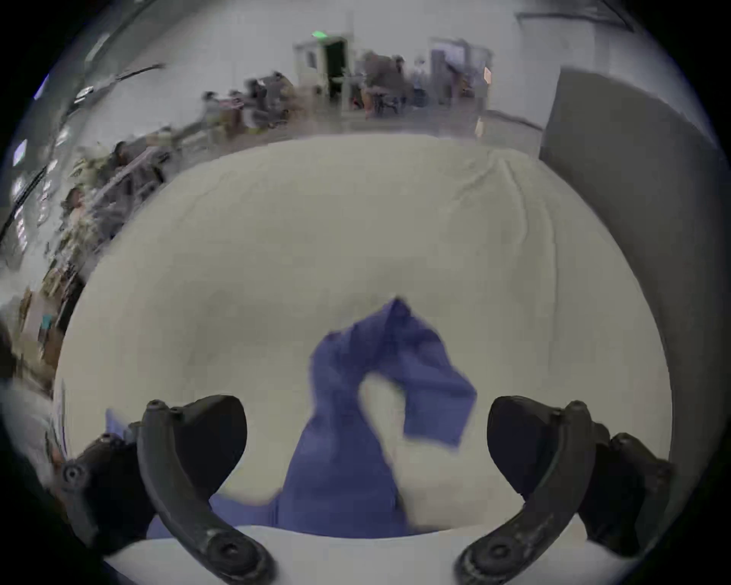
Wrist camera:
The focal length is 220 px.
From the viewpoint of this photo, pixel (303, 391) is 0.206 meters away.
Of the pair pixel (186, 262) and pixel (346, 138), the one farther out is pixel (346, 138).
From the camera's viewpoint, the closer of pixel (415, 432) and pixel (476, 372) is pixel (415, 432).
Pixel (473, 420) is at a depth of 0.176 meters.
By my estimate, pixel (323, 298) is 0.270 meters from the camera.
The distance separating pixel (186, 262) and pixel (323, 298) is roughly 0.320 meters.
Taking depth into account, pixel (473, 420) and pixel (303, 391) are 0.178 meters apart.
